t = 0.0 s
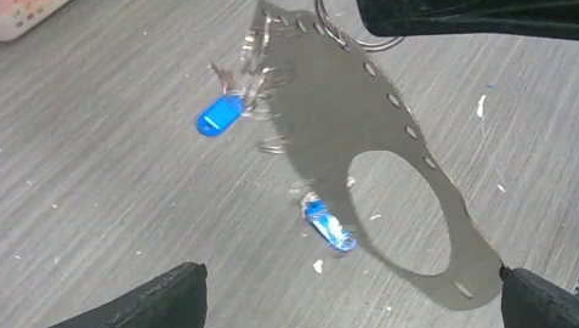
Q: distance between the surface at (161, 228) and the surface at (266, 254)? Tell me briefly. Looks like 8.0 cm.
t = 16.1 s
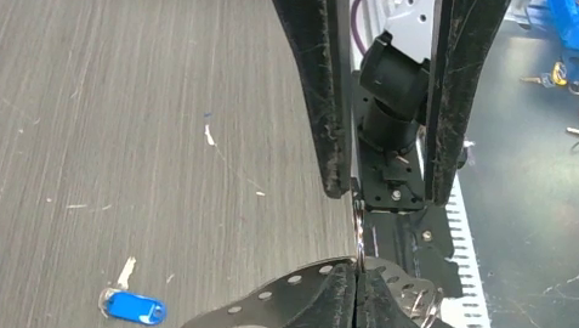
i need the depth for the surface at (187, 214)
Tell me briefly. 52.5 cm.
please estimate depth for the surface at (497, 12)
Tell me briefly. It's about 10.7 cm away.
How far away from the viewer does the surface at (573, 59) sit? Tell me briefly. About 75.1 cm.
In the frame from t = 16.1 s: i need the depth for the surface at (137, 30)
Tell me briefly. Roughly 66.7 cm from the viewpoint.
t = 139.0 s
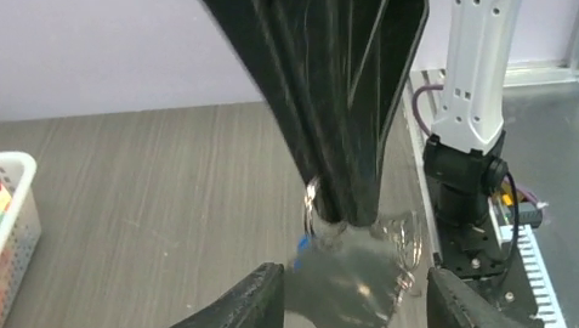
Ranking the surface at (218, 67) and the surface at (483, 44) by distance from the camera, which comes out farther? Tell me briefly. That would be the surface at (218, 67).
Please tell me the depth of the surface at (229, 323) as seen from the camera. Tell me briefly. Depth: 9.8 cm.
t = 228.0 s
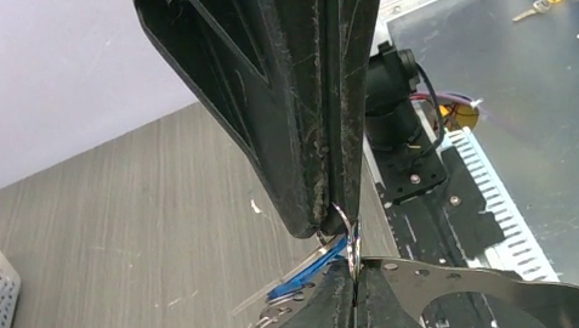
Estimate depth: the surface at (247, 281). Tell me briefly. Somewhere near 59.8 cm.
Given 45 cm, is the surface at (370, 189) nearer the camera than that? no
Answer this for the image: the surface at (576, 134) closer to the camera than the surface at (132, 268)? yes
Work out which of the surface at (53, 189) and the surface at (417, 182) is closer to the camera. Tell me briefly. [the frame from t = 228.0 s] The surface at (417, 182) sits closer.
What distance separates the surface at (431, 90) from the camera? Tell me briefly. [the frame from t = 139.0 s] It's about 82.5 cm away.
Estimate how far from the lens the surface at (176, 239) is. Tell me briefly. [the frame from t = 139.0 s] Approximately 69.2 cm.
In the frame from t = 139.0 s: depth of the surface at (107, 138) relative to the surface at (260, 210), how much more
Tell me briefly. Roughly 15.6 cm farther from the camera.
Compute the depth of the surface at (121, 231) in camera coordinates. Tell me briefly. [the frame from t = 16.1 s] That's 50.6 cm.
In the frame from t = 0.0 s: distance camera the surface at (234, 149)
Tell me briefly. 44.6 cm or so.
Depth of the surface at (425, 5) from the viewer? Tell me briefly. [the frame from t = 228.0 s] It's 81.6 cm away.
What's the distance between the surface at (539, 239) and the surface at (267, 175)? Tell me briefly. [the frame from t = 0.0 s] That's roughly 24.2 cm.
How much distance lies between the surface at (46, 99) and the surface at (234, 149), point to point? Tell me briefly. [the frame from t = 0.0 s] It's about 15.3 cm.
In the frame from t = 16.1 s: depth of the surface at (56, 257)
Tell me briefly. About 48.4 cm.
